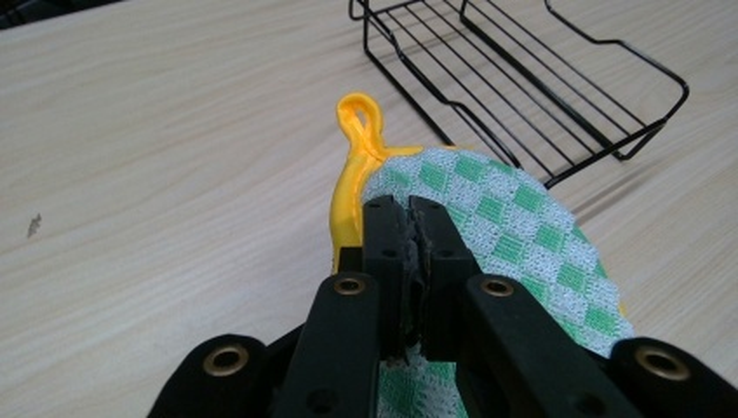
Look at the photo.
the spot at (21, 222) camera depth: 23.2 cm.
distance from camera to the spot at (587, 321): 12.2 cm.
Euclidean distance the spot at (669, 56) to the spot at (197, 284): 43.4 cm.
depth reading for the spot at (197, 284): 21.6 cm.
depth reading for the spot at (418, 220): 10.1 cm.
depth at the spot at (101, 298): 20.9 cm.
